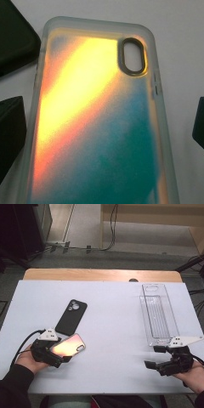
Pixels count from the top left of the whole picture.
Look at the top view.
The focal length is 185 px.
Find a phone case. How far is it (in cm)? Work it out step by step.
Pixel: (97, 123)
Edge pixels: (31, 110), (164, 110)
Size in the image = 164 − 31 = 133 px
True size ≈ 7.9 cm
Depth = focal length × true size ÷ size in the image = 185 × 7.9 ÷ 133 = 11.0 cm
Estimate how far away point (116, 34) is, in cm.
13.4
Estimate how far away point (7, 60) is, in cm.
10.5
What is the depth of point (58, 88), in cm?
11.0
